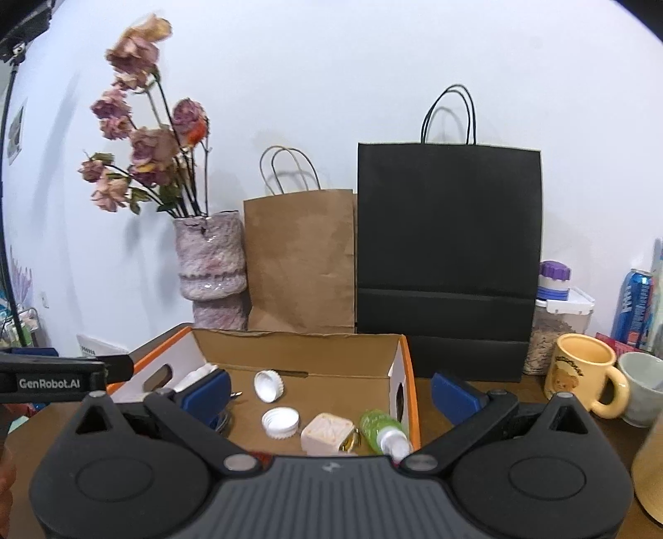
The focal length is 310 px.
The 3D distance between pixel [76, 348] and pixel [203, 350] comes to 1083 mm.
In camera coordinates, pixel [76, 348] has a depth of 1005 mm.
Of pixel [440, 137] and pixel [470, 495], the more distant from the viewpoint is pixel [440, 137].
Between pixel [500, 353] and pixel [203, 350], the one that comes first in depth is pixel [500, 353].
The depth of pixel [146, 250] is 690 mm.
